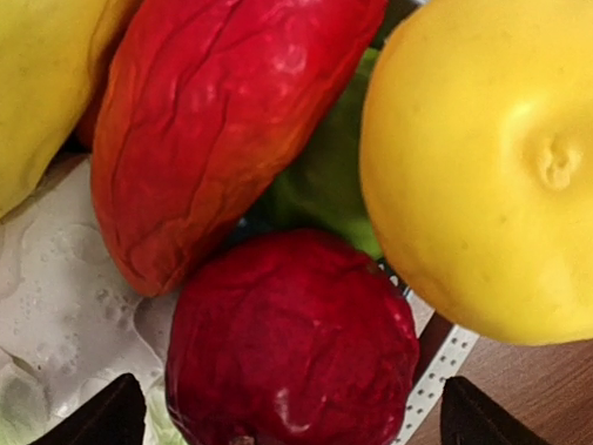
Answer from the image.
Say right or left: which way should the pale leafy vegetable at (32, 303) move to be centred horizontally in this photo?

right

State which side of the image the yellow mango at (20, 56) should be moved toward to align with the gripper.

right

The spot occupied by the round yellow fruit at (513, 150) is where the yellow mango at (20, 56) needs to end up; what move in the camera's left/right, up/down and forward/back directions gets it there?

8.5 cm to the right; 2.4 cm down; 2.2 cm back

Quick check: is the dark red round fruit at (290, 350) within 7 cm of the fingertips on the gripper, as the crow flies?

yes

Quick one: is the yellow mango at (20, 56) farther from the lens than the pale leafy vegetable at (32, 303), or closer?

closer

If the robot picked up the pale leafy vegetable at (32, 303) and carried it over to the yellow mango at (20, 56), would it move up or down in the image?

up

